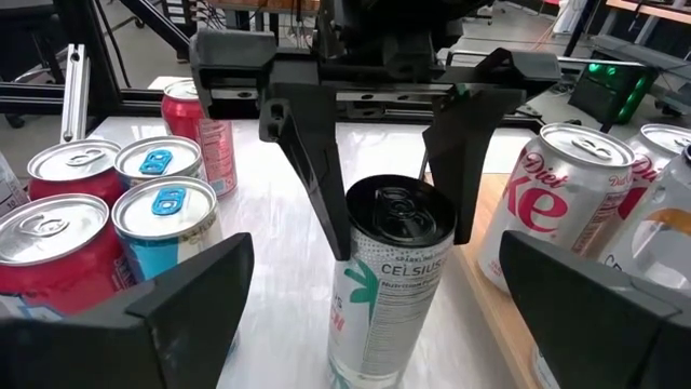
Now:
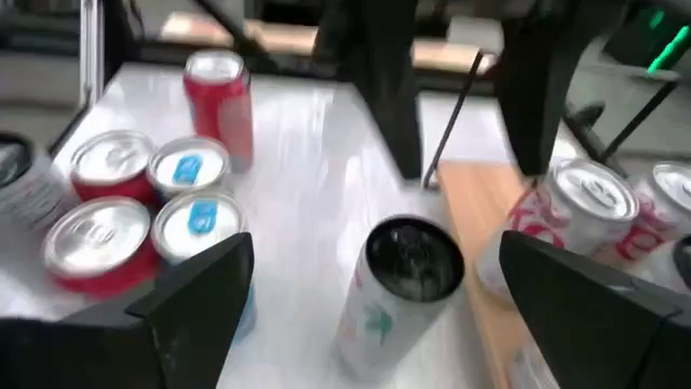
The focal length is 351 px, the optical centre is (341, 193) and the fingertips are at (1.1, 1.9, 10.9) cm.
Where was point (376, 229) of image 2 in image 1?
[356, 189]
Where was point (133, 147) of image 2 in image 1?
[99, 154]
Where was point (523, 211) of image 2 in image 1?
[517, 181]
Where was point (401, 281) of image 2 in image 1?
[387, 234]
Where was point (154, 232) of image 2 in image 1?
[112, 217]
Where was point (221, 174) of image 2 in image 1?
[194, 166]
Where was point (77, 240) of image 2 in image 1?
[23, 233]
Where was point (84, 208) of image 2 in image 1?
[36, 205]
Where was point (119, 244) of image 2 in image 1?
[73, 234]
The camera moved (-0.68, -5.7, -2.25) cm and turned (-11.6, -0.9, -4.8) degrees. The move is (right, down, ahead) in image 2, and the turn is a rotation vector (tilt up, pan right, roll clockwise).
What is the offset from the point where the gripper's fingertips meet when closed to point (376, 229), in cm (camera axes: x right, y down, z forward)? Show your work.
In image 1: (356, 189)
Lens distortion: small
Without the rotation = (356, 189) rotated by (11.6, 0.9, 4.8) degrees = (365, 118)
Parallax in y = 118 - 229 = -111 px
Pixels from centre = 118 - 193 = -75 px
Depth = (focal length × move down - pixels from centre × move ahead) / parallax = (351 × (-5.7) - (-75) × (-2.25)) / (-111) = (-2000.7 - 168.75) / (-111) = -2169.45 / (-111) = 19.5 cm
Right of the camera = (x - centre x) × depth / focal length = (376 - 341) × 19.5 / 351 = 1.9 cm
Down from the camera = (y - centre y) × depth / focal length = (229 - 193) × 19.5 / 351 = 2.0 cm
Offset = (right, down, depth) - fingertips = (1.9, 2.0, 19.5) - (1.1, 1.9, 10.9) = (0.8, 0.1, 8.6) cm
Between the fingers? no
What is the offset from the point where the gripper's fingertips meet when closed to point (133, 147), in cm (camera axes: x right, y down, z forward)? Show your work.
In image 1: (99, 154)
Lens distortion: small
Without the rotation = (99, 154) rotated by (11.6, 0.9, 4.8) degrees = (102, 59)
Parallax in y = 59 - 147 = -88 px
Pixels from centre = 59 - 193 = -134 px
Depth = (focal length × move down - pixels from centre × move ahead) / parallax = (351 × (-5.7) - (-134) × (-2.25)) / (-88) = (-2000.7 - 301.5) / (-88) = -2302.2 / (-88) = 26.2 cm
Right of the camera ≈ -15.8 cm
Down from the camera ≈ -3.5 cm
Offset = (right, down, depth) - fingertips = (-15.8, -3.5, 26.2) - (1.1, 1.9, 10.9) = (-16.9, -5.4, 15.3) cm
Between the fingers? no
